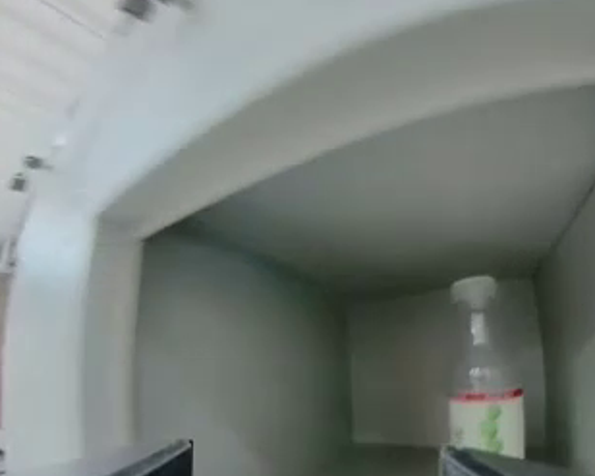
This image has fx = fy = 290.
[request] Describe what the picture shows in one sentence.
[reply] A clear bottle with a white cap and a white, green and red label stands inside a pale, box-like compartment, with dark gripper tips at the bottom edge.
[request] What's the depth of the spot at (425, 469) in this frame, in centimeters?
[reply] 24.7 cm.
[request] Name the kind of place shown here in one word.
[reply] Compartment
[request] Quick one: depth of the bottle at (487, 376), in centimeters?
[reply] 18.3 cm.
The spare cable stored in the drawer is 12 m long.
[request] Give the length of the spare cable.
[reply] 12 m
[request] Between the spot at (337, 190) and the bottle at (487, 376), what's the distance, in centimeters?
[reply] 18.2 cm.
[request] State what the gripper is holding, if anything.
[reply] Nothing, it looks empty
